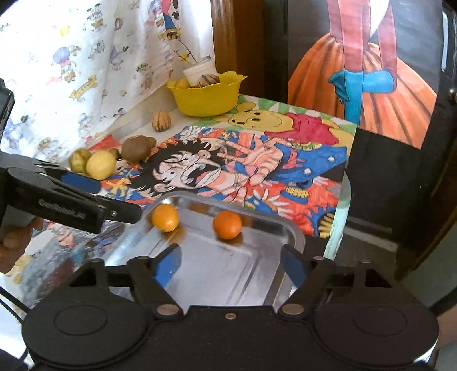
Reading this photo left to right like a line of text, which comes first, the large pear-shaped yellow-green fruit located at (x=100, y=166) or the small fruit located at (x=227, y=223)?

the large pear-shaped yellow-green fruit

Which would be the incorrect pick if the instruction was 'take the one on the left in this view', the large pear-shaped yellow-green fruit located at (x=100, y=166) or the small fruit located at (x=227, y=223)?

the small fruit

